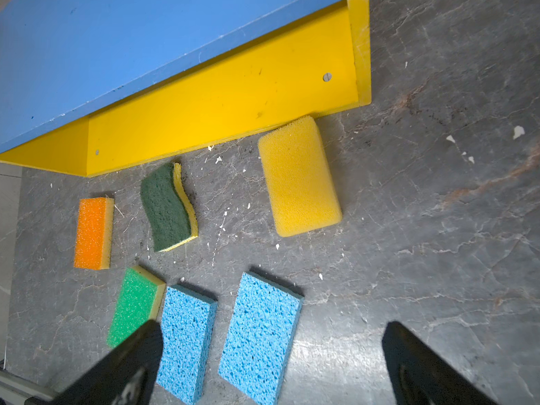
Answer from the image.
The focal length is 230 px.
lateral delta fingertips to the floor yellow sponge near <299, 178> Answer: 2.3 cm to the right.
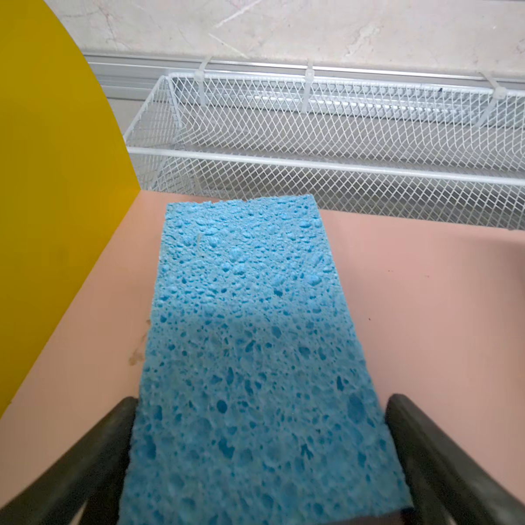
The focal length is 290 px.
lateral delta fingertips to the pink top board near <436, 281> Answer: 7.9 cm to the right.
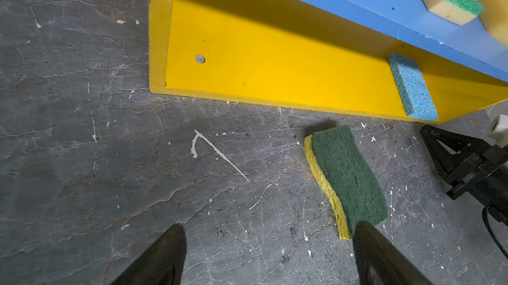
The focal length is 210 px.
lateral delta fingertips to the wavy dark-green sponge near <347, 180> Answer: 8.5 cm to the right.
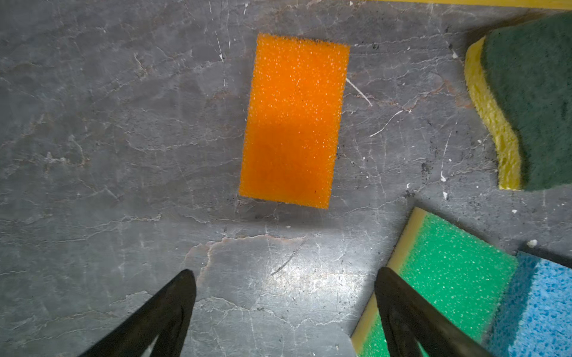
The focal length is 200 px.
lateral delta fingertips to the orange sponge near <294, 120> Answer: 0.6 cm to the right.
